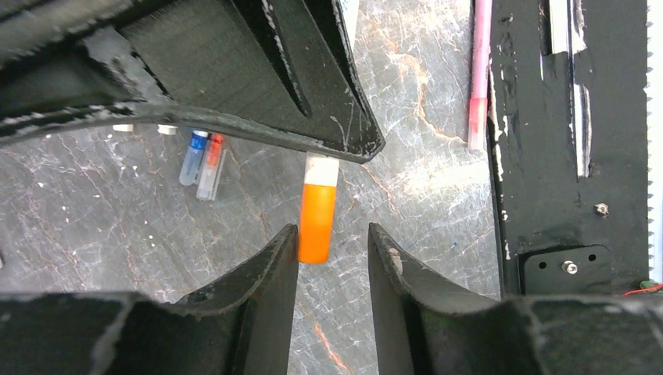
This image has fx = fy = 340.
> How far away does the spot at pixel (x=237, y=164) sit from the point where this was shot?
276 millimeters, roughly.
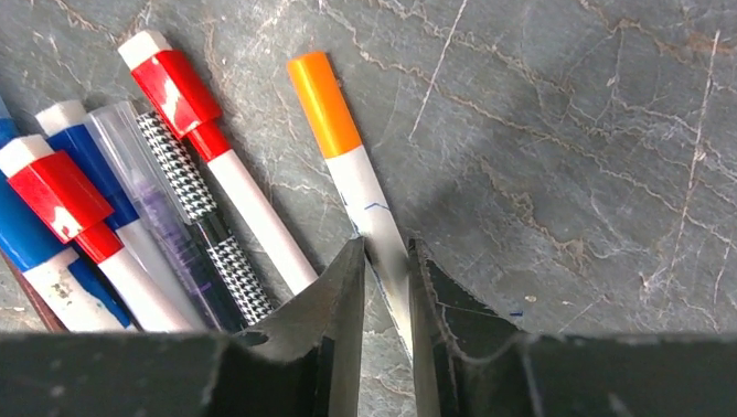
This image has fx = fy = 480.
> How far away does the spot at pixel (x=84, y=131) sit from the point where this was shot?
148 millimeters, roughly.
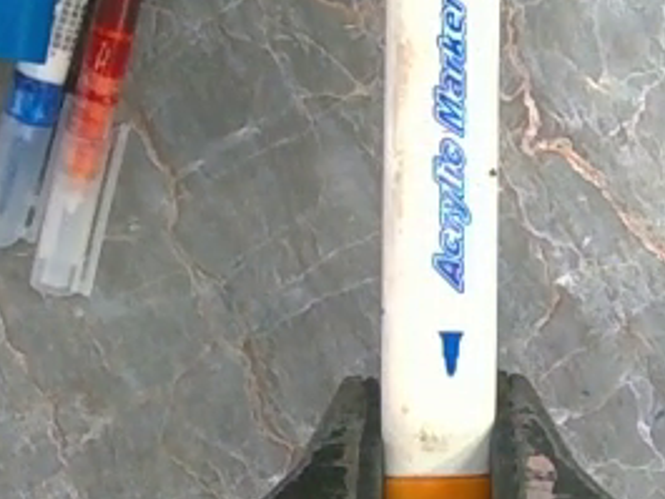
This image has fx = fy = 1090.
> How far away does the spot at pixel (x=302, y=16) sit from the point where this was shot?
258 millimeters, roughly.
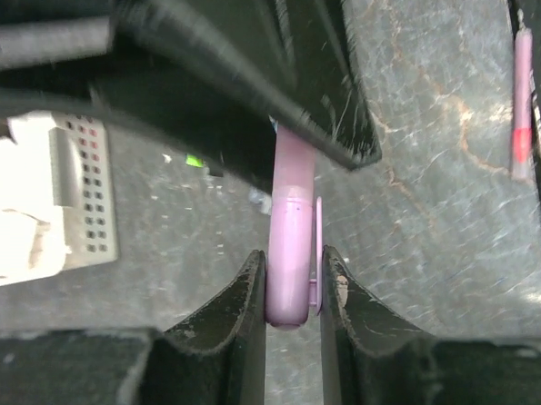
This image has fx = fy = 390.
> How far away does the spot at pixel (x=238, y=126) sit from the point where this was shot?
159 millimeters, roughly.
